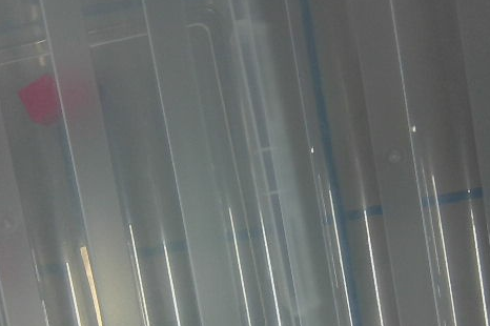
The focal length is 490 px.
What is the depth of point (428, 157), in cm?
48.0
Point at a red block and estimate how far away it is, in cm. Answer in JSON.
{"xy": [40, 98], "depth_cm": 46.9}
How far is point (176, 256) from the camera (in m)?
0.48
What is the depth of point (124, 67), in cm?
46.7
